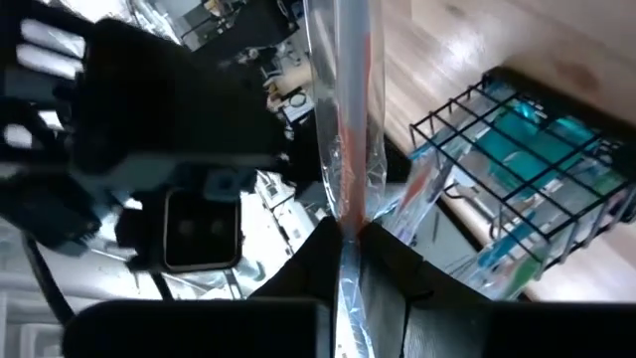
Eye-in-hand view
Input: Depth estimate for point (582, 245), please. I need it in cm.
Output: Roughly 25.1 centimeters from the viewpoint.
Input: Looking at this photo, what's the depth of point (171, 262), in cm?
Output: Approximately 16.7 centimeters.
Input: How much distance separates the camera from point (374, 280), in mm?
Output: Around 81 millimeters.
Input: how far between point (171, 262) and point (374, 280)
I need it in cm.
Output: They're about 12.7 centimeters apart.
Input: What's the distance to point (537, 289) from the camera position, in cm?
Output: It's 53.0 centimeters away.
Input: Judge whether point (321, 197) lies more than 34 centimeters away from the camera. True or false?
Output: false
